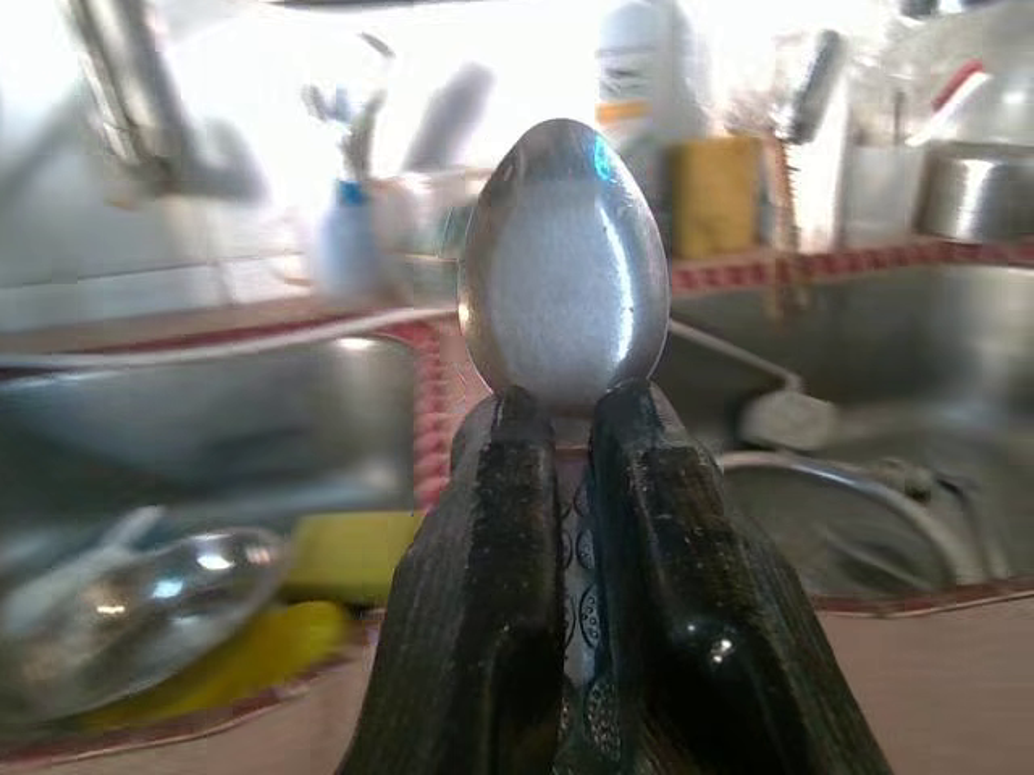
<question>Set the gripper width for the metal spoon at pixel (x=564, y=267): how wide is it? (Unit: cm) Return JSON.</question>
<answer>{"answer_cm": 3.5}</answer>
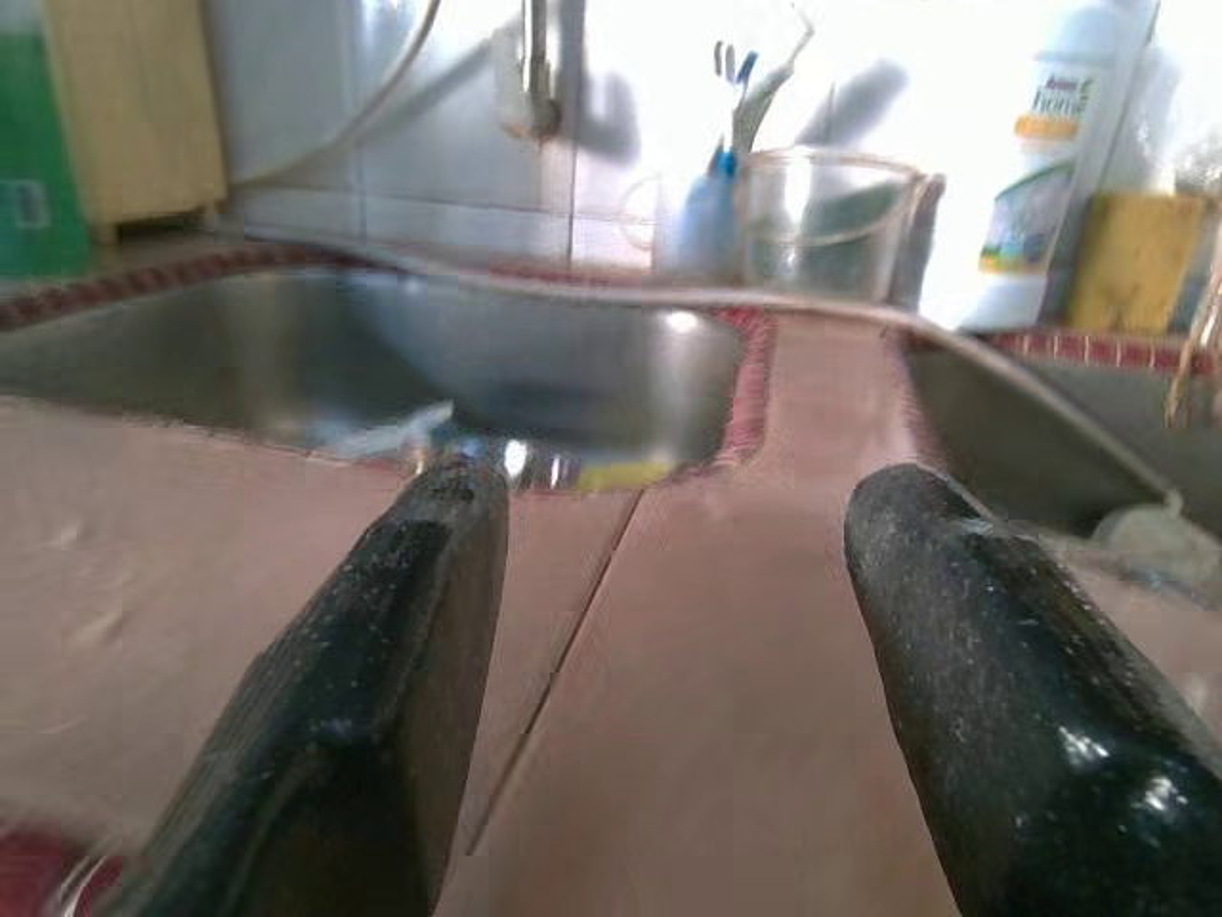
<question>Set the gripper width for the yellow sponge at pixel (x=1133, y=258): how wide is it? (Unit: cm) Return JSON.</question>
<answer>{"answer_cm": 6.8}</answer>
